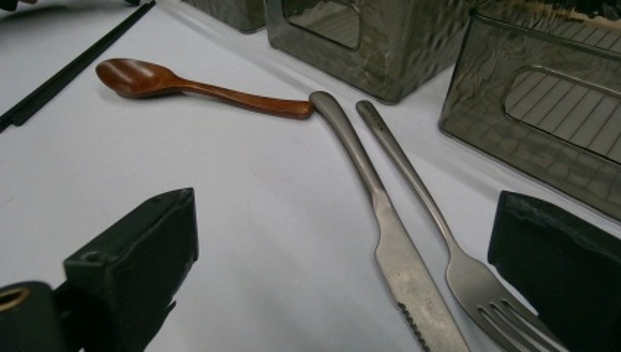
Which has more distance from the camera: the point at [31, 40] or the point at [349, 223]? The point at [31, 40] sits farther back.
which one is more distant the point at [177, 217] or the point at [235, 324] The farther one is the point at [235, 324].
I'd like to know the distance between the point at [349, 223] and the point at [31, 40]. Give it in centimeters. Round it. My estimate is 40 centimeters.
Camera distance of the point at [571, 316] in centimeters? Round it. Maybe 7 centimeters.
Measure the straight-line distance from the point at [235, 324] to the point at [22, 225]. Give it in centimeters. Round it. Best guess: 14 centimeters.
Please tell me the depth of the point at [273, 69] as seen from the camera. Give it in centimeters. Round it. Somewhere near 27 centimeters.
